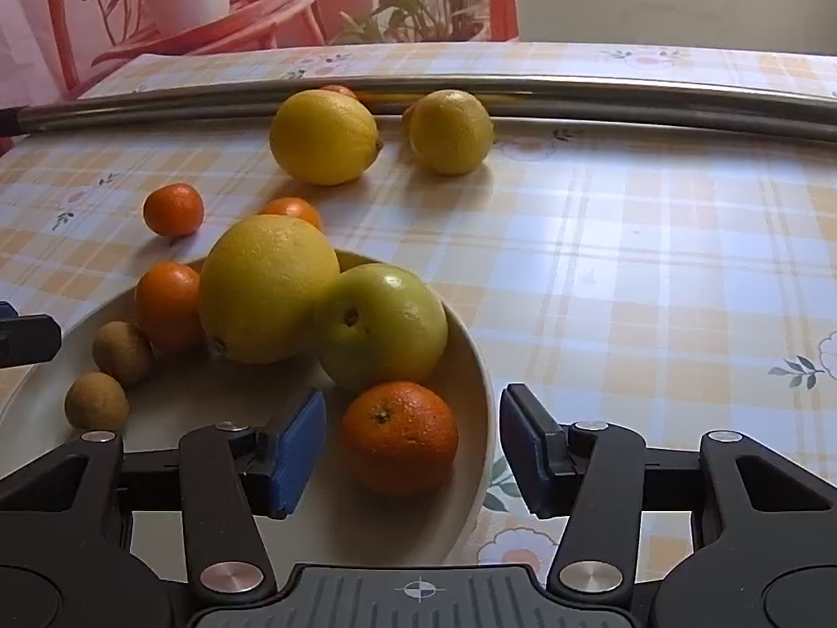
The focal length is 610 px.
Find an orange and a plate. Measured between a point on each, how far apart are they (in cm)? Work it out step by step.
Orange: pixel (400, 437), depth ≈ 17.5 cm
Plate: pixel (470, 379), depth ≈ 19.6 cm
Gap in the image plane ≈ 2.6 cm
Depth gap = 19.6 − 17.5 = 2.1 cm
Distance = √(gap in the image plane² + depth gap²) = √(2.6² + 2.1²) = 3.3 cm
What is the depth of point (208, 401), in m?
0.233
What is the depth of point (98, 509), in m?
0.066
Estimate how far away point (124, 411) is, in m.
0.225
